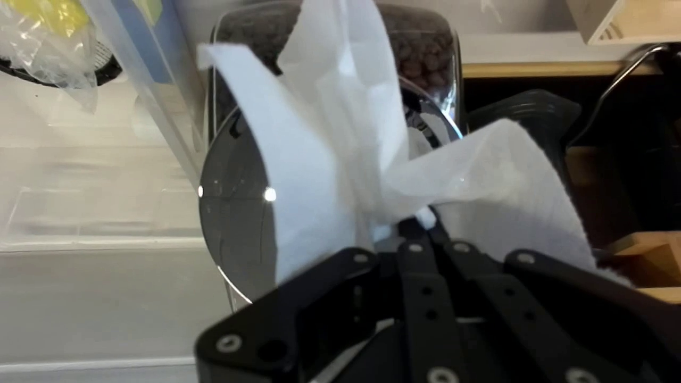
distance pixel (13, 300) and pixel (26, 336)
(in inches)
It's about 1.5 inches.
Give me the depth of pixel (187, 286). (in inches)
Around 14.1 inches.
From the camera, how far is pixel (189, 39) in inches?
It's roughly 10.9 inches from the lens.
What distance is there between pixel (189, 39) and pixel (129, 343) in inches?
It comes to 10.1 inches.
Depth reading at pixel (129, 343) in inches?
About 13.3 inches from the camera.
